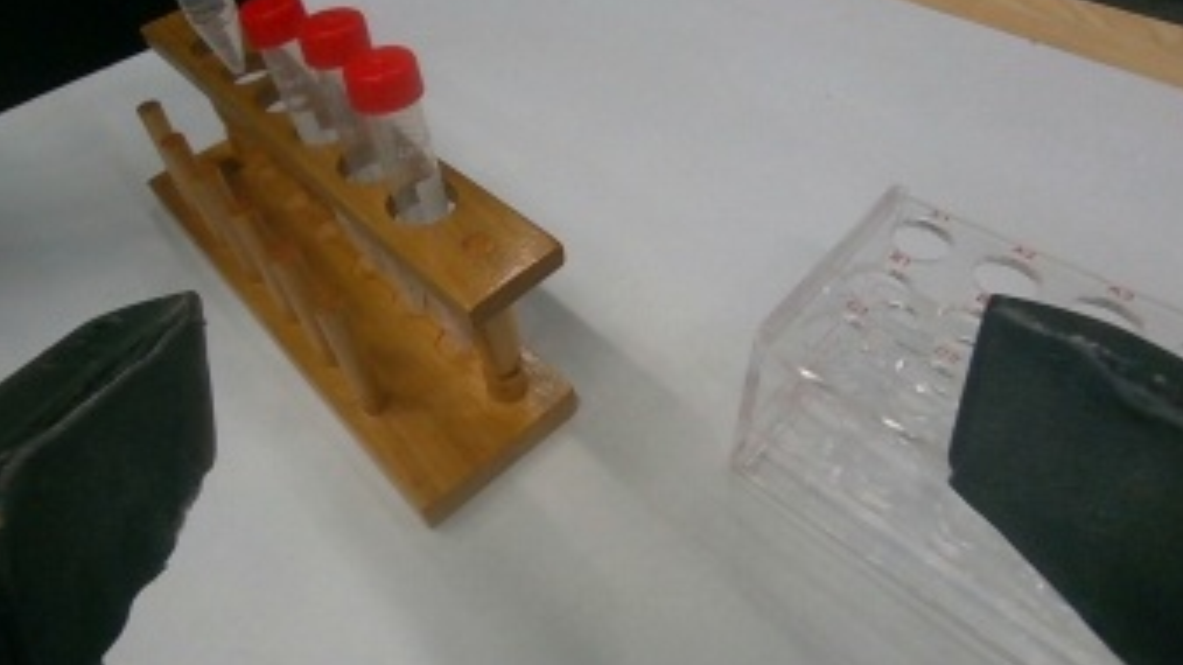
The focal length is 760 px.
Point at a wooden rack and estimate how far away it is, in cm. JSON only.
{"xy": [383, 295], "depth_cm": 30.7}
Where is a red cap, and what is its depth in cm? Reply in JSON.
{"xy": [383, 75], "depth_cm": 20.0}
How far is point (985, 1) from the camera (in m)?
0.466
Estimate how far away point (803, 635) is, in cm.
21.8
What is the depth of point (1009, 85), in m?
0.377
